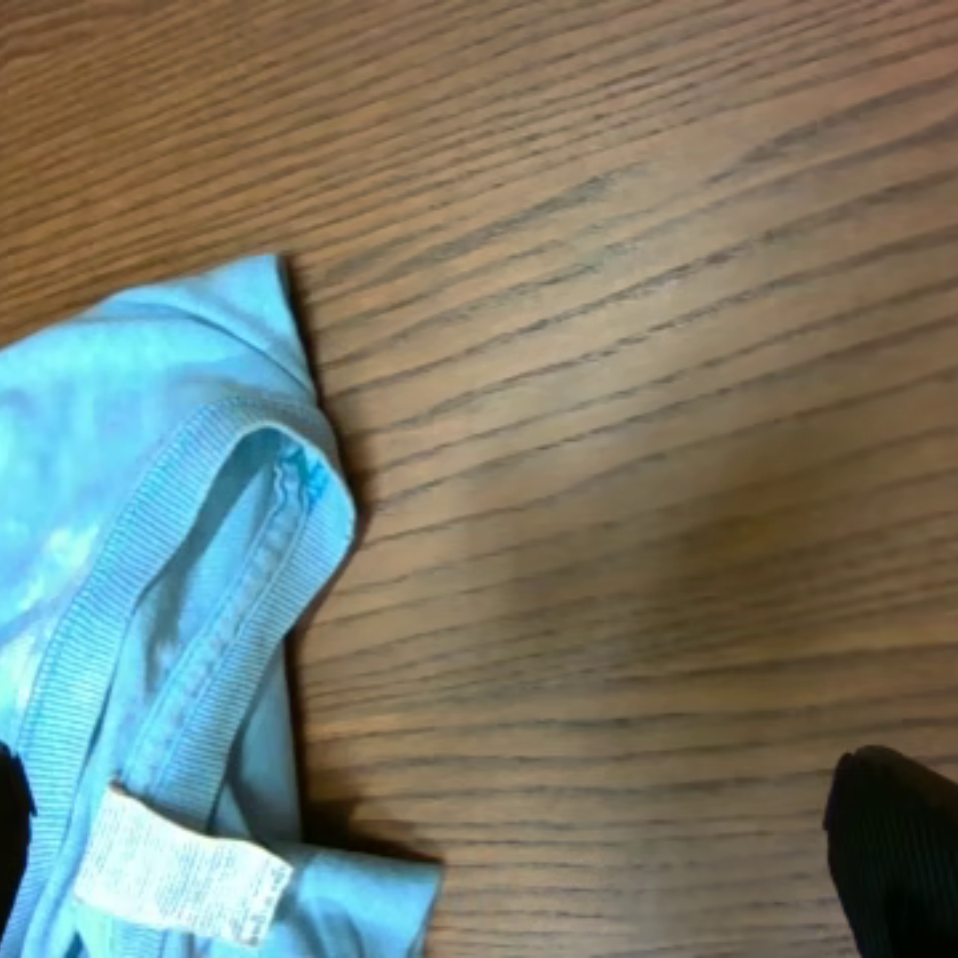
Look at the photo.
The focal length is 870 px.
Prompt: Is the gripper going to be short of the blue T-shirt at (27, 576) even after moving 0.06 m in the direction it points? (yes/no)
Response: yes

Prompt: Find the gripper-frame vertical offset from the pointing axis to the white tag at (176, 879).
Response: The gripper's vertical error to the white tag at (176, 879), expressed in its own frame, is 10.1 cm down.

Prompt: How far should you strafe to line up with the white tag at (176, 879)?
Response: I need to move sideways to line up with the white tag at (176, 879), and the move is 5.9 cm to the left.

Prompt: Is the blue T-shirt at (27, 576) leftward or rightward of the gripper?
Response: Relative to my fingers, the blue T-shirt at (27, 576) is on my left.

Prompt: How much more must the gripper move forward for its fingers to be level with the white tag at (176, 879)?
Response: For the fingertips to be even with the white tag at (176, 879), the arm must advance 7.3 cm.

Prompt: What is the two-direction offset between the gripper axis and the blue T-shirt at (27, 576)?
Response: To line the gripper up with the blue T-shirt at (27, 576) in its own frame, it should move 10.2 cm to the left and 4.4 cm down.

